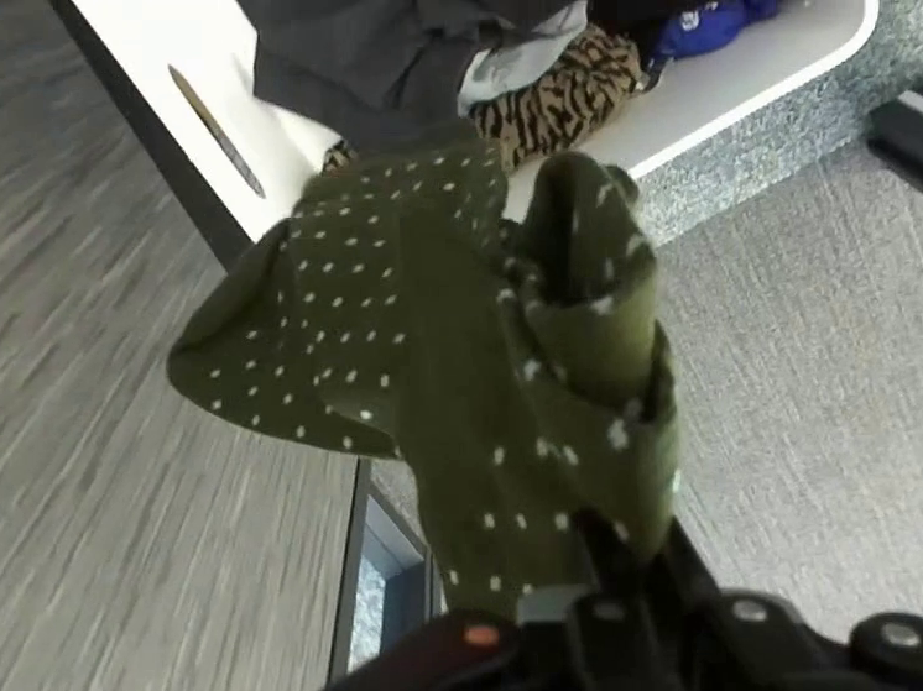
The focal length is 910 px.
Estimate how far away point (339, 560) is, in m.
1.197
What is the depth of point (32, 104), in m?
0.910
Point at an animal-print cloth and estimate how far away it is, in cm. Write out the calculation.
Pixel: (538, 119)
Endpoints: (545, 73), (589, 135)
Size in pixels = √((589 − 545)² + (135 − 73)²) = 76 px
True size ≈ 5.2 cm
Distance from the camera = focal length × true size / size in pixels = 910 × 5.2 / 76 = 62.3 cm
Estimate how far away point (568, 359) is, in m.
0.149
